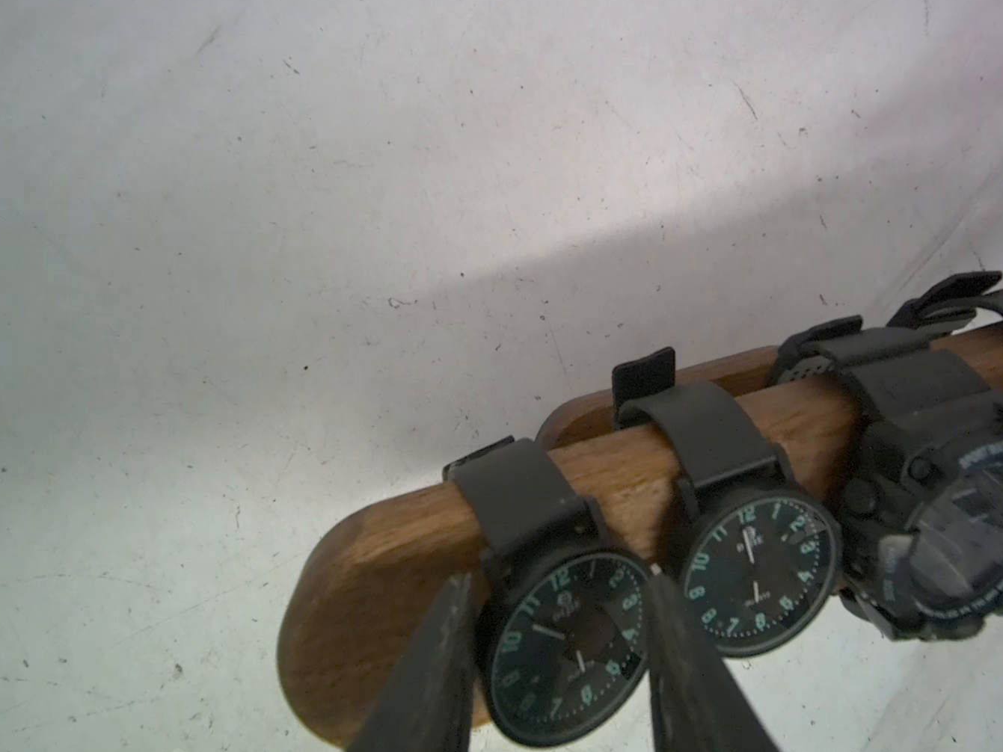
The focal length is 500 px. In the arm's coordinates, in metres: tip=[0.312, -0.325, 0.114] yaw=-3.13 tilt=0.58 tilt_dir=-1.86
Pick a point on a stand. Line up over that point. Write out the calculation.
Stand: at (399, 546)
Where the gripper would land: (546, 596)
Offset right in the image ≈ -0.028 m
Offset up in the image ≈ 0.008 m
Image right, in the arm's axes = (cos(yaw), sin(yaw)) = (cos(-3.13), sin(-3.13)) = (-1.000, -0.012)
Image up, in the arm's axes = (-sin(yaw), cos(yaw)) = (0.012, -1.000)
Move = offset right × image right + offset up × image up = -0.028 × (-1.000, -0.012) + 0.008 × (0.012, -1.000) = (0.028, -0.008) m
Goal = tip + move = (0.312, -0.325) + (0.028, -0.008) = (0.340, -0.333) m
Distance to move = √(0.028² + (-0.008)²) = 0.029 m
Lined up before moving (within 0.02 m)? 0.029 ≥ 0.02, so no
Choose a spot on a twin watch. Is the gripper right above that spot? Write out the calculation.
Twin watch: at (757, 577)
Where the gripper would land: (546, 596)
Offset right in the image ≈ 0.044 m
Offset up in the image ≈ -0.001 m
Image right, in the arm's axes = (cos(yaw), sin(yaw)) = (cos(-3.13), sin(-3.13)) = (-1.000, -0.012)
Image up, in the arm's axes = (-sin(yaw), cos(yaw)) = (0.012, -1.000)
Move = offset right × image right + offset up × image up = 0.044 × (-1.000, -0.012) + (-0.001) × (0.012, -1.000) = (-0.044, 0.000) m
Goal = tip + move = (0.312, -0.325) + (-0.044, 0.000) = (0.268, -0.325) m
Distance to move = √((-0.044)² + 0.000²) = 0.044 m
Lined up (within 0.02 m)? 0.044 ≥ 0.02, so no
